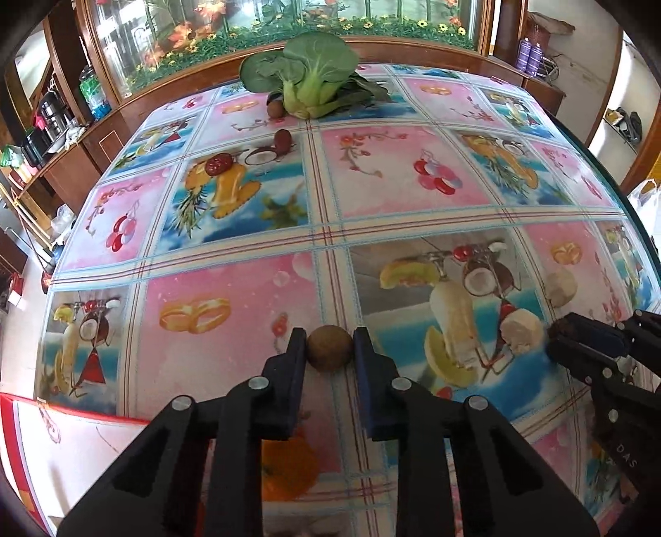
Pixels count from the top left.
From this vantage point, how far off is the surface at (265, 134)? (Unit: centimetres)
approx. 23.3 cm

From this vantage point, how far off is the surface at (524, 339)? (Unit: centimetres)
approx. 11.5 cm

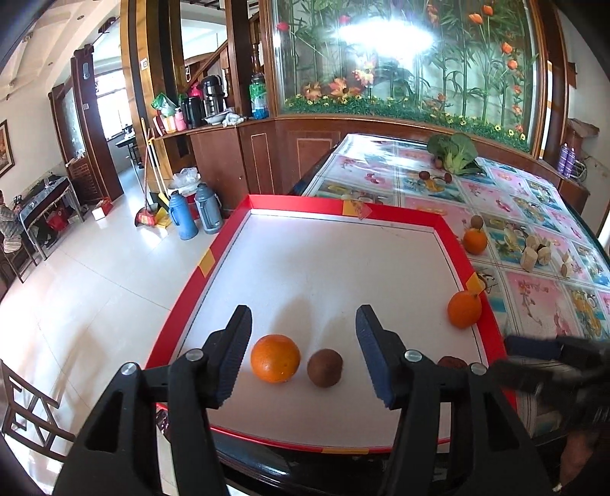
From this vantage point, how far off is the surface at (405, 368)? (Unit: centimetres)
approx. 6.8 cm

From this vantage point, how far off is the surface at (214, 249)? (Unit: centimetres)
approx. 22.7 cm

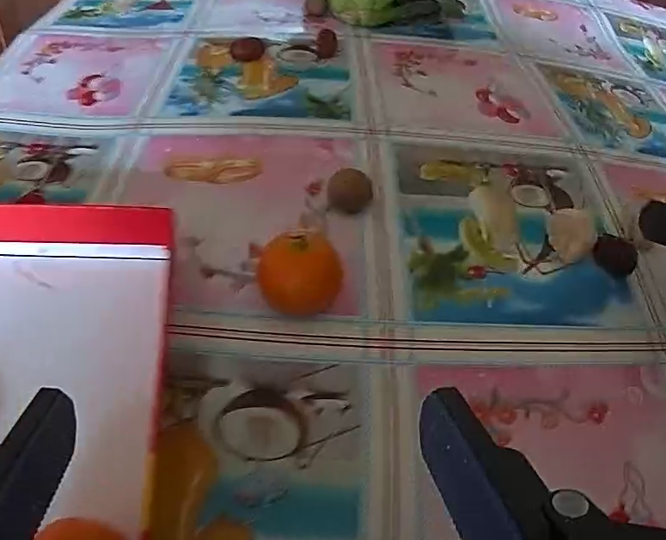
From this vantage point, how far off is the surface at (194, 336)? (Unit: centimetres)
approx. 20.6 cm

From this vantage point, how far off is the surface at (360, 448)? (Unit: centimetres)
approx. 18.1 cm

